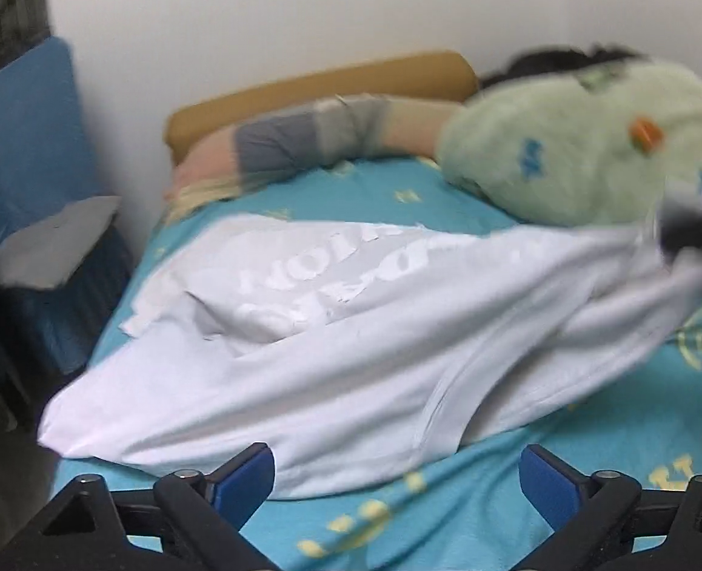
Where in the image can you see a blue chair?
(23, 161)

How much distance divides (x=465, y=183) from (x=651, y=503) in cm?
61.4

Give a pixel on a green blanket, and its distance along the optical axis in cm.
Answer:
(605, 149), 44.2 cm

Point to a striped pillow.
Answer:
(303,131)

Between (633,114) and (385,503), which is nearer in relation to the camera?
(385,503)

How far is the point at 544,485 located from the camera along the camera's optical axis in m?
0.102

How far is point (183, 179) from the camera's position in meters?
0.858

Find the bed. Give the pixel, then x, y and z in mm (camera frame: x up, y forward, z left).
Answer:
(696, 422), at (-94, 247, -251)

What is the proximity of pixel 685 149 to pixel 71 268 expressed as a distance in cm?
103.6

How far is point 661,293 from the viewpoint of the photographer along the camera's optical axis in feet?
0.733

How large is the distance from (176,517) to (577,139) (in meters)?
0.544

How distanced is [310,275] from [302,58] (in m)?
0.995

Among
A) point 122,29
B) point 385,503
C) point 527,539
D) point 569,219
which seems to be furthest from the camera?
point 122,29

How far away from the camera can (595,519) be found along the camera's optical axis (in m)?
0.067

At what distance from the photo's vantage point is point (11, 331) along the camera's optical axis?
73.0 centimetres

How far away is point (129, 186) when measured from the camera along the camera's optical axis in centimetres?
126.4

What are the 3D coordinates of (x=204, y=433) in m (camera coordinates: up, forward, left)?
(-0.107, 0.312, 0.111)

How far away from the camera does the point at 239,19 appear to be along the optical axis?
108.7 cm

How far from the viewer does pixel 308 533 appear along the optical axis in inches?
9.16

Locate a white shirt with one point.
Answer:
(332, 343)

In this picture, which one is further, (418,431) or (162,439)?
(162,439)

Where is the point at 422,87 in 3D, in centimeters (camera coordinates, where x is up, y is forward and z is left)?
(53.6, 112.7, -18.0)
